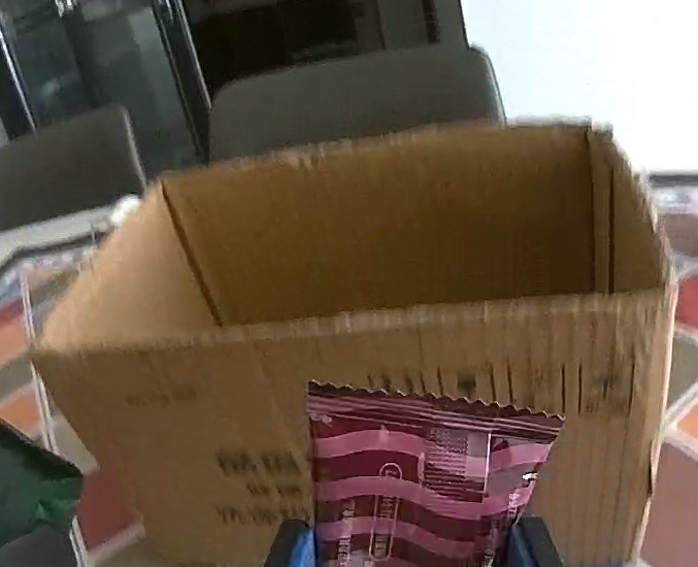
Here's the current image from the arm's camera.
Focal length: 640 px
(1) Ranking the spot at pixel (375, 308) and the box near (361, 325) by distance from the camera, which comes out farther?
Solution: The spot at pixel (375, 308) sits farther back.
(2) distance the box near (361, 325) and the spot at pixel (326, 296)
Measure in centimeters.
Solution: Looks like 17.5 cm.
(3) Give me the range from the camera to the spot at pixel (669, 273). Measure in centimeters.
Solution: 16.8 cm from the camera.
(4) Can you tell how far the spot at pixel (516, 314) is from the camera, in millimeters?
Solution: About 170 mm from the camera.
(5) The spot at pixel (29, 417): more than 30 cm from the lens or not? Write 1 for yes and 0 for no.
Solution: 1
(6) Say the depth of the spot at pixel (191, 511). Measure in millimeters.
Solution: Around 261 mm.
